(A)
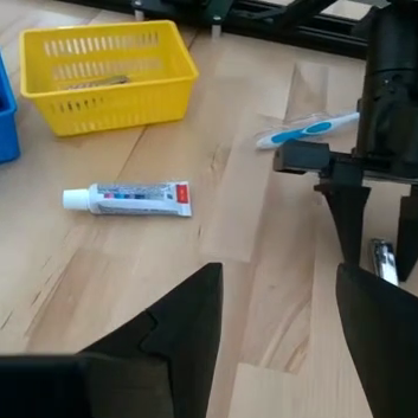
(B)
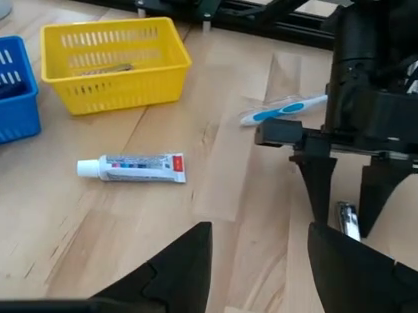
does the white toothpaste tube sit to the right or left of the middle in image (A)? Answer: left
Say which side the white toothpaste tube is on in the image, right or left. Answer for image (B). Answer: left
